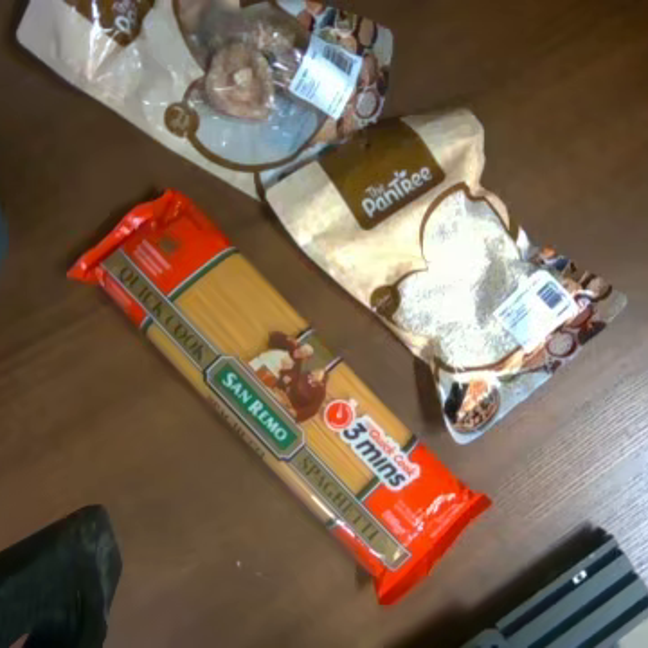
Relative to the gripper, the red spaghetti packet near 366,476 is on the left.
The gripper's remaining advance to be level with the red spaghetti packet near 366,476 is 237mm.
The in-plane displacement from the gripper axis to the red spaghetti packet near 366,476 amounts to 29mm to the left and 180mm down.
